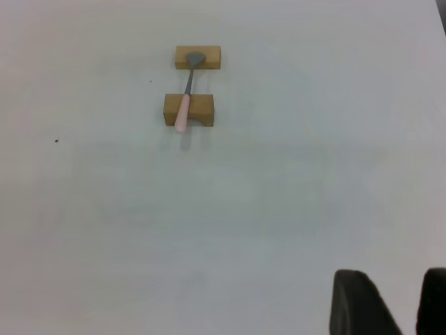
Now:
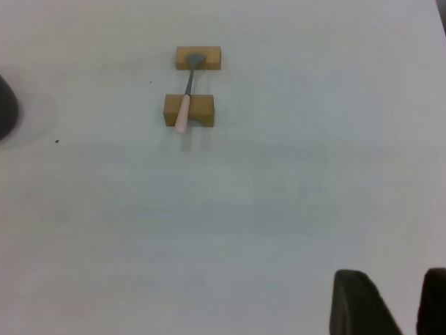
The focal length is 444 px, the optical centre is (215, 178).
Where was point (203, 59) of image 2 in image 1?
[203, 58]
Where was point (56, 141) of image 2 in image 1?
[55, 141]
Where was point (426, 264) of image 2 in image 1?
[426, 264]
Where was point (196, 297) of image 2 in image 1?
[196, 297]
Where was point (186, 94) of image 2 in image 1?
[186, 93]
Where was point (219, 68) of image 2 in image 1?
[219, 67]
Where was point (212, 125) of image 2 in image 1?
[211, 125]
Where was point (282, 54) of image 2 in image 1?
[282, 54]
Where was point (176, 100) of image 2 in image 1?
[175, 100]
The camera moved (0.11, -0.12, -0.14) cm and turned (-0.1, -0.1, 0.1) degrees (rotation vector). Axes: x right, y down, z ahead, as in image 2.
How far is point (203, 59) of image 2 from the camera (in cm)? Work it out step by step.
Same point in image 1: (203, 58)
Lens distortion: small
Corrected for the turn = (203, 58) rotated by (0.1, 0.1, -0.1) degrees = (204, 57)
Disparity in y = 57 - 59 = -2 px, too small to triangulate
Depth ≈ 60.5 cm
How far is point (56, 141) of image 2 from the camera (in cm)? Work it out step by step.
Same point in image 1: (55, 141)
Lens distortion: small
Corrected for the turn = (55, 141) rotated by (0.1, 0.1, -0.1) degrees = (56, 141)
Disparity in x = 56 - 56 = 0 px, too small to triangulate
Depth ≈ 57.0 cm
